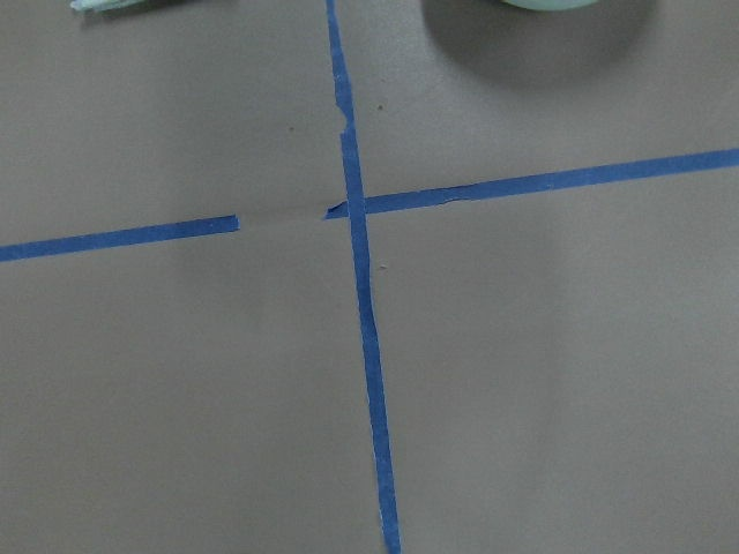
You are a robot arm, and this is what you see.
- the surface at <467, 360> z distance from camera: 0.309 m.
- estimated 3D distance, the surface at <139, 100> to the surface at <467, 360>: 0.255 m.
- depth to the surface at <6, 473>: 0.330 m.
- camera range to the surface at <448, 462>: 0.308 m.
- measured distance the surface at <435, 185> to the surface at <448, 462>: 0.161 m.
- the surface at <139, 100> camera distance: 0.331 m.
